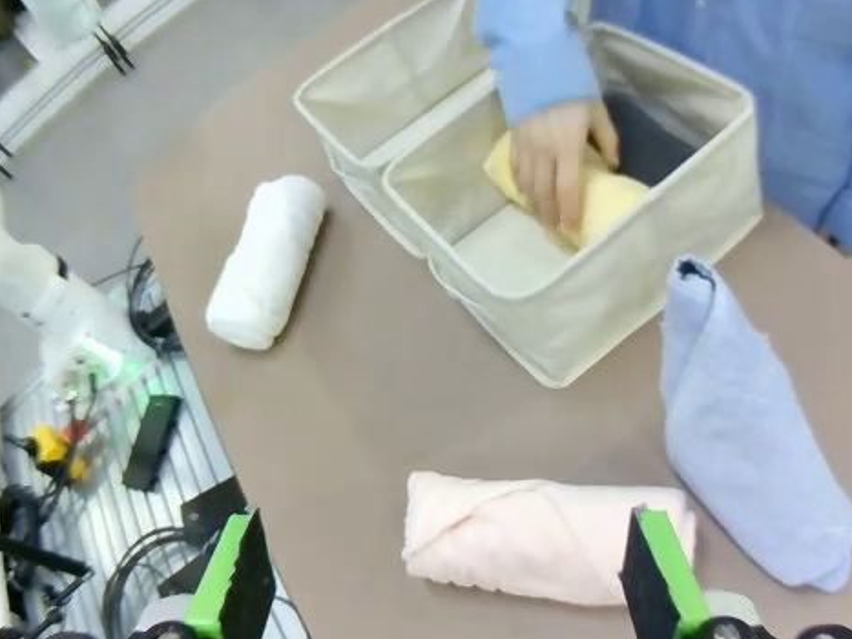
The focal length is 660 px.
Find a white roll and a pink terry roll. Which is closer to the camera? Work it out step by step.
White roll: at (247, 313), depth: about 67.3 cm
Pink terry roll: at (548, 541), depth: about 44.1 cm
Depths: 44.1 < 67.3
Closer: pink terry roll
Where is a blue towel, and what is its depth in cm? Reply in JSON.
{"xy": [743, 446], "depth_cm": 40.2}
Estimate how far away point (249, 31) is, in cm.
310.0
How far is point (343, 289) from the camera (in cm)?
73.1
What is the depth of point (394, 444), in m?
0.61
